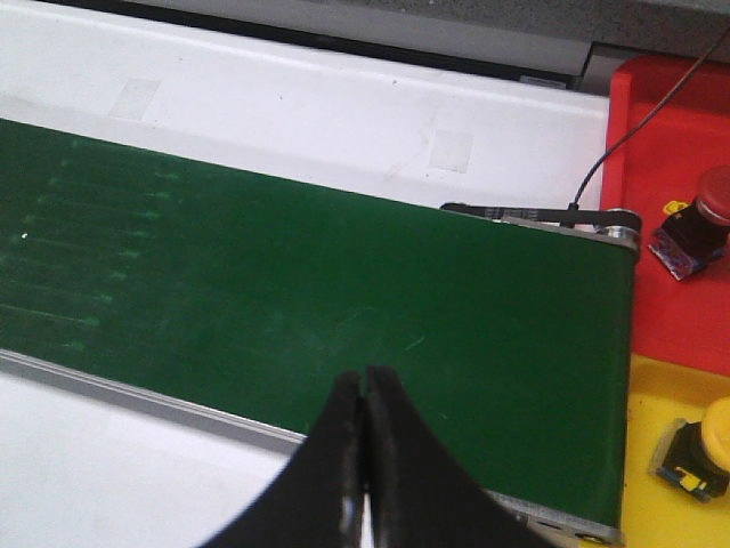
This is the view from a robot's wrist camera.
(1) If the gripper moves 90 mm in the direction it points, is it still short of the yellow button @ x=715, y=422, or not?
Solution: Yes
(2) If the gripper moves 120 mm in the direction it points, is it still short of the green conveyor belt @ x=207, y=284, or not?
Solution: Yes
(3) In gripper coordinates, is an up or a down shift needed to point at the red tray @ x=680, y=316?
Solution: Down
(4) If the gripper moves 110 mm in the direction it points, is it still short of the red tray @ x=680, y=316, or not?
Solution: Yes
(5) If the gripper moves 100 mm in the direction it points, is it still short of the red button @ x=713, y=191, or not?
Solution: Yes
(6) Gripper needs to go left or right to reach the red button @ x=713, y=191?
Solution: Right
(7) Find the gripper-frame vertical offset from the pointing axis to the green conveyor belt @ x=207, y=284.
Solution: Down 54 mm
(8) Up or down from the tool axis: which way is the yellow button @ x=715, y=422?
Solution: Down
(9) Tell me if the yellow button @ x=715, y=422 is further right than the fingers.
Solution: Yes
